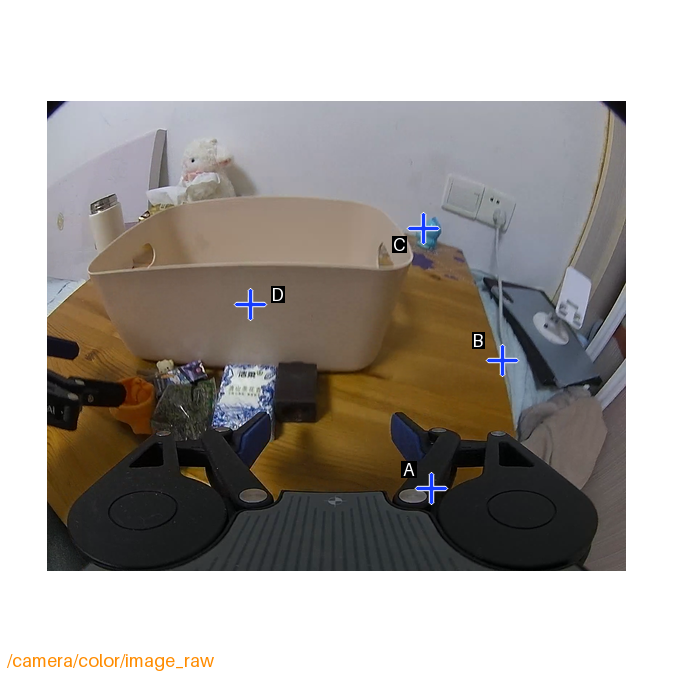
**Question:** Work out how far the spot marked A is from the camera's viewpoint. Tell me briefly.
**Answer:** About 60 millimetres.

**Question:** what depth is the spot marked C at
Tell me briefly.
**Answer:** Roughly 505 millimetres.

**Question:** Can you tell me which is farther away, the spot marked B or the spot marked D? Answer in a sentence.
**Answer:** The spot marked B, it's more distant.

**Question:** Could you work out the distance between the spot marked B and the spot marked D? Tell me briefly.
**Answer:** Just about 417 millimetres.

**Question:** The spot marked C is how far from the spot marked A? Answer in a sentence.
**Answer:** That's roughly 561 millimetres.

